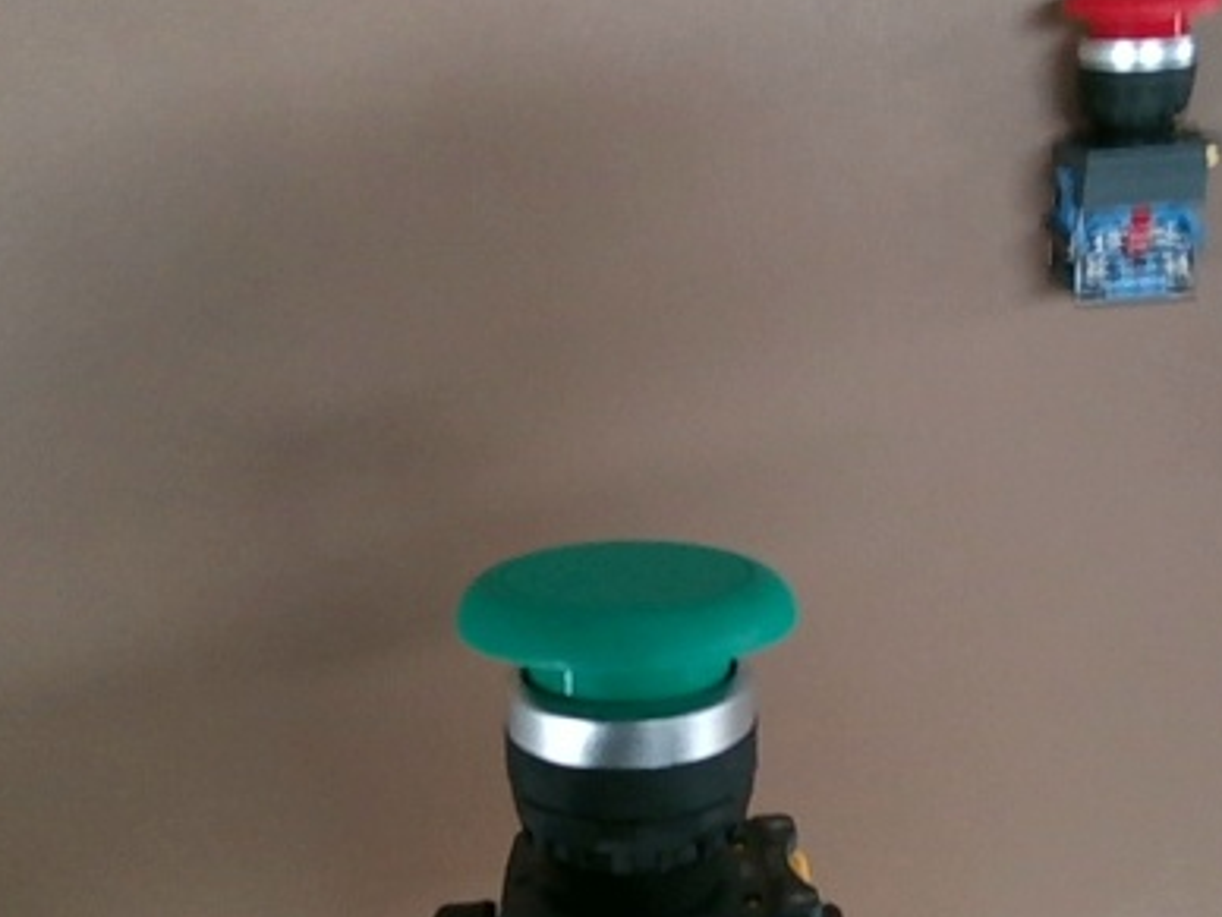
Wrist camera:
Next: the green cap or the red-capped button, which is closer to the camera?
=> the green cap
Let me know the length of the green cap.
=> 3.7 cm
